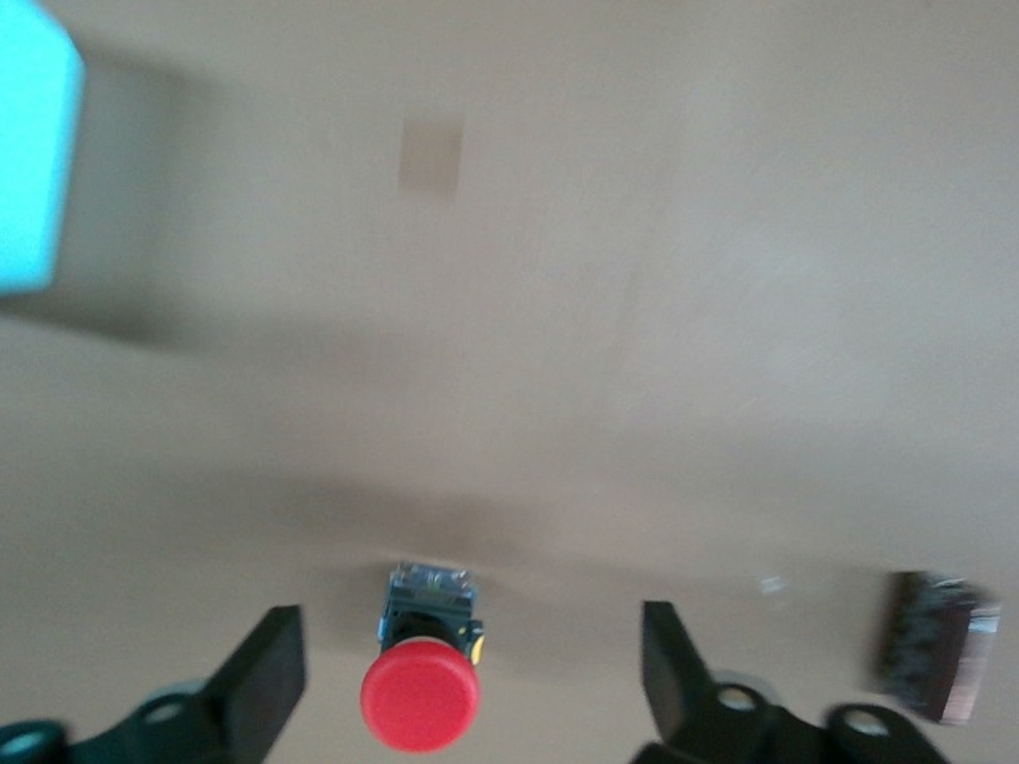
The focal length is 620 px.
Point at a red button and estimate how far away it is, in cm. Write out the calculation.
Location: (419, 691)
Opposite edges: (360, 697), (478, 697)
Size in the image = 478 - 360 = 118 px
Actual size ≈ 4.0 cm
Distance from the camera = focal length * actual size / size in the image = 620 * 4.0 / 118 = 21.0 cm
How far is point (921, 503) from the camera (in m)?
0.29
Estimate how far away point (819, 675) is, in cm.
30.0
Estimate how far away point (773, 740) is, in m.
0.10
